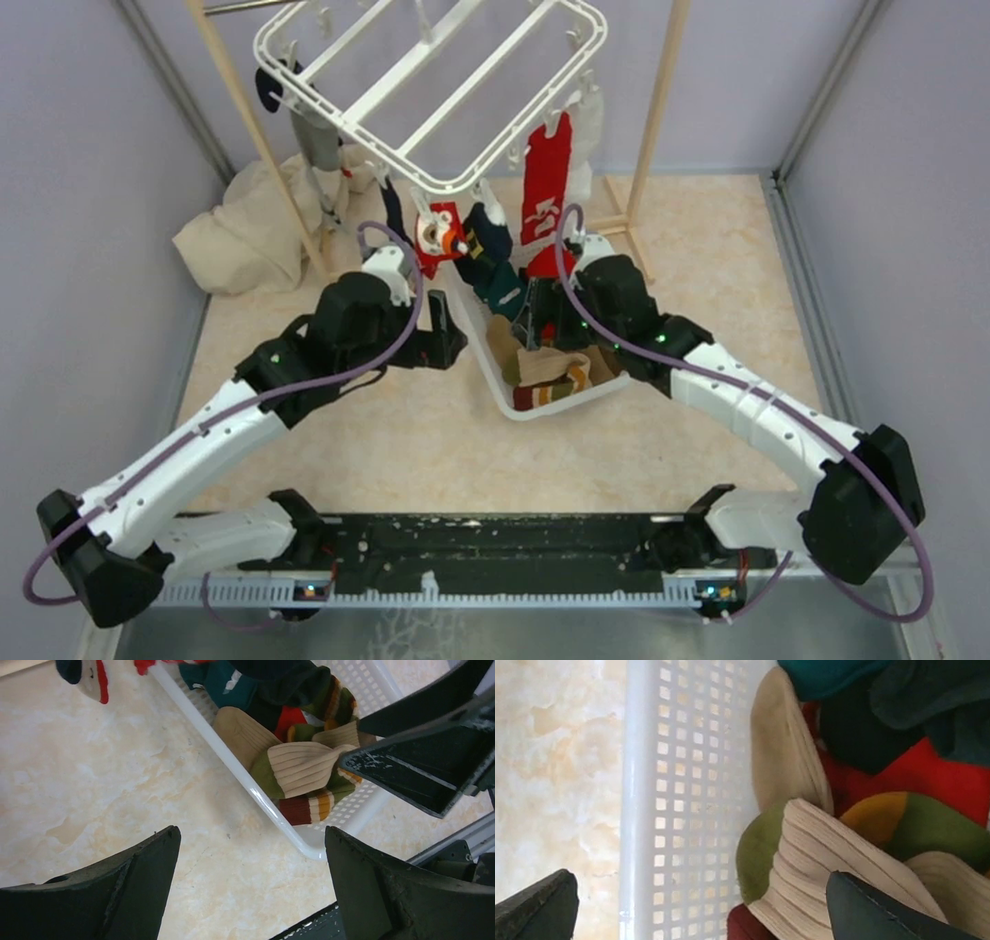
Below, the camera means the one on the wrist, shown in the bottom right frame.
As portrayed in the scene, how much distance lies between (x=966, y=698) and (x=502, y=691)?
0.41m

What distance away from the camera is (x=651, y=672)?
0.25 m

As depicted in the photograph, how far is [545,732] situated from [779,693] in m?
0.25

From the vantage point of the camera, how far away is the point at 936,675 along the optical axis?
0.24 meters

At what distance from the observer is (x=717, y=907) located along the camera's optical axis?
0.29 meters

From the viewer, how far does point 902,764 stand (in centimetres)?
26.1

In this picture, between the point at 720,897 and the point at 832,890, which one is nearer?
the point at 832,890

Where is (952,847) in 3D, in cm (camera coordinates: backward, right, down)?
(-24.7, 11.0, 2.5)

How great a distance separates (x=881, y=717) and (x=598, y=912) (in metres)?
0.27

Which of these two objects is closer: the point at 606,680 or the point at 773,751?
the point at 773,751

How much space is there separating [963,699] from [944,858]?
0.08 meters

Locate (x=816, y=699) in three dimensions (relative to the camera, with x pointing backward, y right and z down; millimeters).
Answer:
(-278, 43, -59)

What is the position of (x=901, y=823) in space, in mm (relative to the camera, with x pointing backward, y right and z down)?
(-256, 86, 13)

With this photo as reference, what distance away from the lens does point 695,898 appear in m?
0.28

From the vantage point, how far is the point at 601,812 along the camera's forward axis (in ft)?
1.26

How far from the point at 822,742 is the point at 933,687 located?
7.1cm

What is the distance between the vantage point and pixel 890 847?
0.859 feet

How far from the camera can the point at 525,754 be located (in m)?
0.42

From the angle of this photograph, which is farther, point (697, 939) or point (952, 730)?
point (697, 939)

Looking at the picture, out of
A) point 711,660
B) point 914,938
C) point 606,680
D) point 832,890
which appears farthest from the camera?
point 606,680

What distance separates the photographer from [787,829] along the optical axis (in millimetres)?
262

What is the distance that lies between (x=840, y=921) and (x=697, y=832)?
0.499 feet

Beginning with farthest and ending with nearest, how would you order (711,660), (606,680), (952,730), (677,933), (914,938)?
(606,680)
(711,660)
(677,933)
(952,730)
(914,938)
